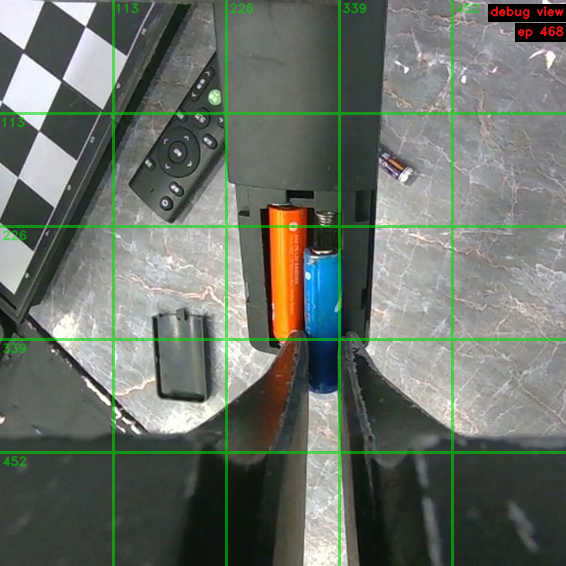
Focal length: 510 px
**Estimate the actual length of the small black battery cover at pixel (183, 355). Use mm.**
60

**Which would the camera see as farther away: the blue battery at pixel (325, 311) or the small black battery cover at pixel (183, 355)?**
small black battery cover

